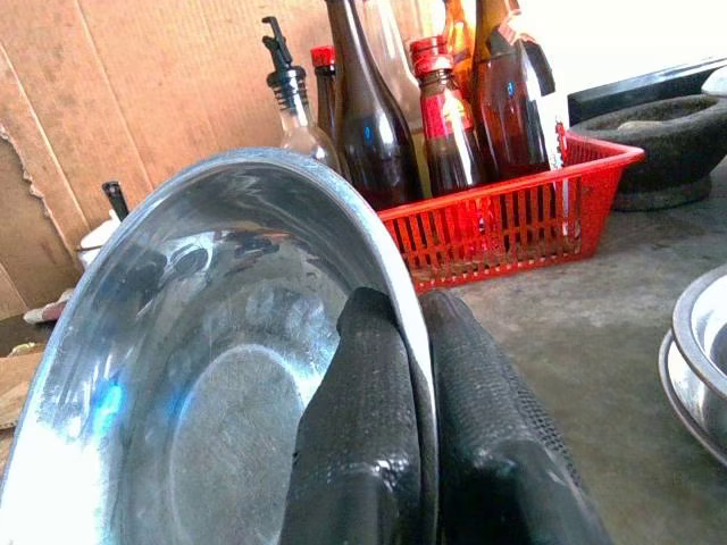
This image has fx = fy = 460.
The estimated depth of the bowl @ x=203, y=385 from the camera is 0.16 m.
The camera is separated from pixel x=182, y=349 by 0.17 m.
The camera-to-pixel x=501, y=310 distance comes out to 0.33 m.
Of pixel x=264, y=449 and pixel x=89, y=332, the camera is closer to pixel x=264, y=449.
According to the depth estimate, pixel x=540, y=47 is 0.36 m from the camera.
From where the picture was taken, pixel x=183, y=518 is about 0.15 m away.
